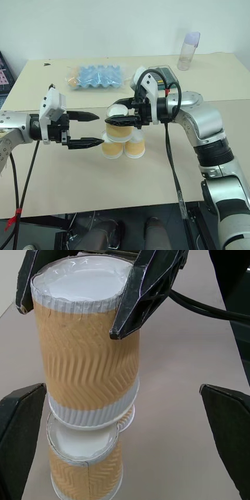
[request] closer one? the spot at pixel (x=239, y=439) / the spot at pixel (x=52, y=446)
[reply] spot at pixel (x=239, y=439)
[request] What's the straight distance from the spot at pixel (x=240, y=394) over to the top cup at pixel (x=86, y=347)? Answer in cm. Digits only.
[reply] 6.2
[request] The top cup at pixel (x=86, y=347): less than 20 centimetres from camera? Yes or no?
[reply] yes
[request] Where along the depth axis is the spot at pixel (x=240, y=394), counting from the camera? Answer in cm. Digits only.
[reply] 8.4
[request] 20 centimetres — is the spot at pixel (x=229, y=398) closer than that to the camera? Yes or no?
[reply] yes
[request] The spot at pixel (x=44, y=366) is how far from the spot at pixel (x=60, y=345)? Answer in cm. Digits only.
[reply] 2.4
[request] Say how far the spot at pixel (x=229, y=398) is from the spot at pixel (x=43, y=259). Answer in cm. Digits only.
[reply] 10.9
[request] Could you work out the distance between the spot at pixel (x=52, y=446) and the spot at pixel (x=239, y=439)? Answer in cm. Digits only.
[reply] 11.1
